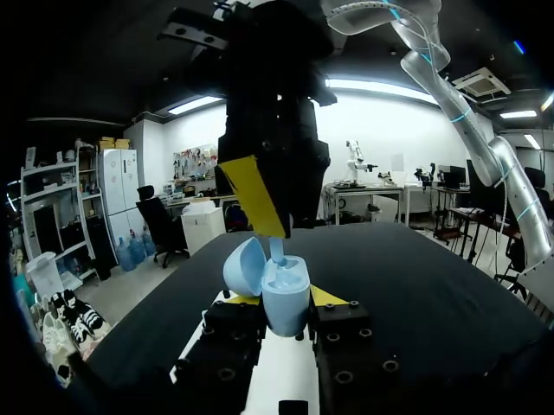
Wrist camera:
Is distance camera to the spot at column 398, row 176 smaller than 1 metre?
A. Yes B. No
=> B
Range to the spot at column 382, row 262?
A. 0.2 metres B. 0.4 metres
=> B
distance camera the spot at column 411, row 169
A. 1.6 metres B. 4.9 metres C. 2.8 metres D. 8.5 metres
=> C
depth of the spot at column 326, row 111
A. 1.7 metres B. 2.7 metres
=> B
what is distance of the spot at column 425, row 104 to the camera
A. 2.5 metres B. 4.7 metres
=> A
Checking: how far is the spot at column 326, row 111 from the spot at column 425, row 104?
A. 1.3 metres B. 0.4 metres C. 0.7 metres D. 2.3 metres
=> D
